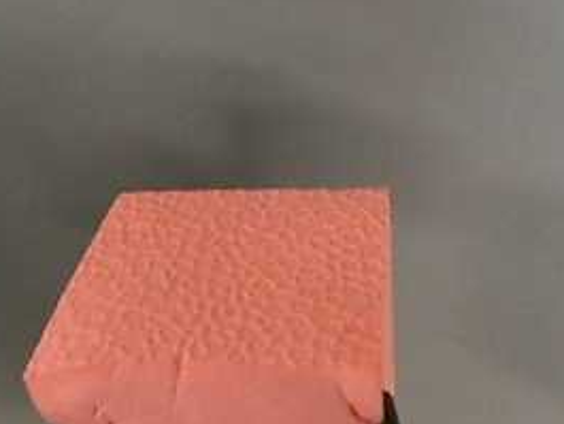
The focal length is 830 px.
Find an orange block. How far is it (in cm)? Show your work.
Location: (216, 350)
Opposite edges: (41, 413), (379, 413)
Apparent size = 379 - 41 = 338 px
True size ≈ 5.3 cm
Distance from the camera = focal length · true size / apparent size = 830 · 5.3 / 338 = 13.0 cm
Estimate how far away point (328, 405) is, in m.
0.122
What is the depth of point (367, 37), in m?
0.283
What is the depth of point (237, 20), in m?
0.296
